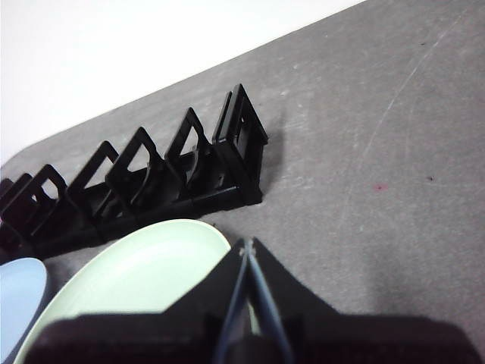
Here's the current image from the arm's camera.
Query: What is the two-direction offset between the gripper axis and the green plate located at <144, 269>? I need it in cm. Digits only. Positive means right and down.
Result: -9.9, 12.4
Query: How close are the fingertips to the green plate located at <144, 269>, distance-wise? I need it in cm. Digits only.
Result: 22.4
